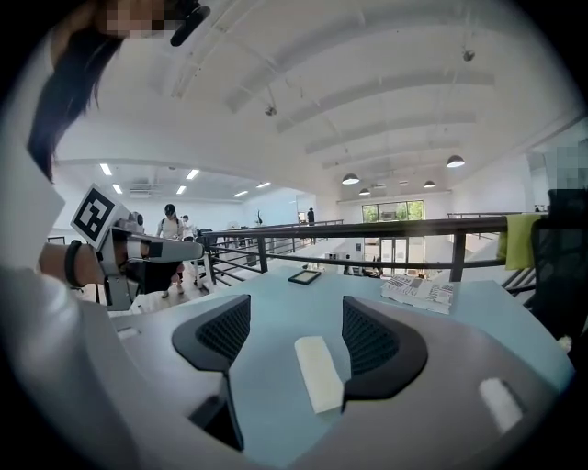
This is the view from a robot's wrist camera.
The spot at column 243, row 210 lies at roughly 6.47 m from the camera.
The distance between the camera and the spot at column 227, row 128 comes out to 2.36 m.
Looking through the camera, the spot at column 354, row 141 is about 3.84 m away.
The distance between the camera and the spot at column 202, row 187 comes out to 5.64 m.
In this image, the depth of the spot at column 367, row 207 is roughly 6.20 m.
